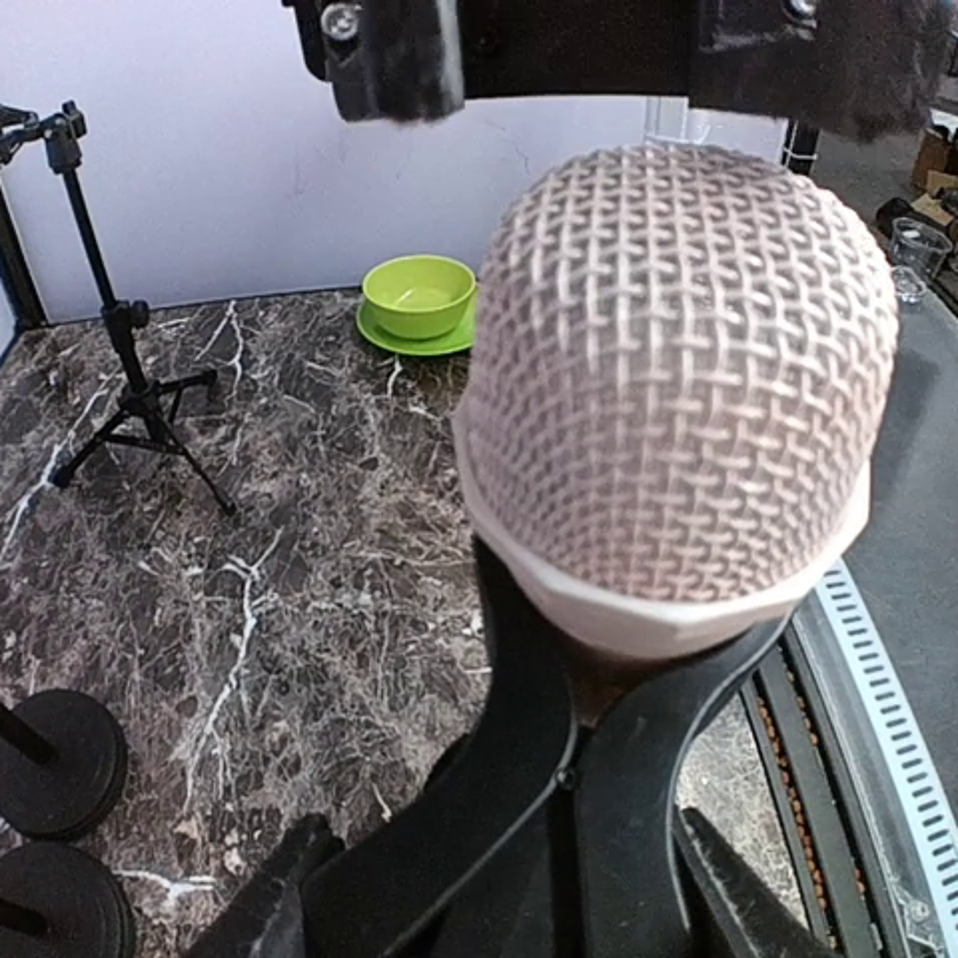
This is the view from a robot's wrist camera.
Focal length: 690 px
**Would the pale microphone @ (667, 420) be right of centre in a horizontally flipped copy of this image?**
No

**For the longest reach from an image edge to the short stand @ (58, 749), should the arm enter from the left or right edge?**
Right

